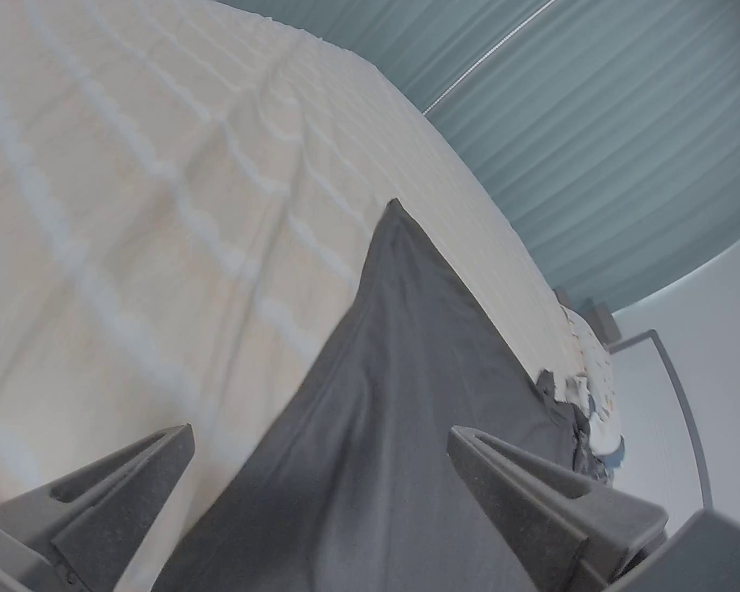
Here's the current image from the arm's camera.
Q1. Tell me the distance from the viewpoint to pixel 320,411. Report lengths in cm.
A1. 14.7 cm

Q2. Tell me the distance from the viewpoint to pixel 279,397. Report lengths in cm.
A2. 14.2 cm

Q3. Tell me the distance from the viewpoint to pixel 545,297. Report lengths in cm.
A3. 105.6 cm

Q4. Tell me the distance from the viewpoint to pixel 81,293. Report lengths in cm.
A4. 8.5 cm

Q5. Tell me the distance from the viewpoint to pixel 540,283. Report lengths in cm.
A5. 113.5 cm

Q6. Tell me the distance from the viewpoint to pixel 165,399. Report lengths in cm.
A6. 9.9 cm

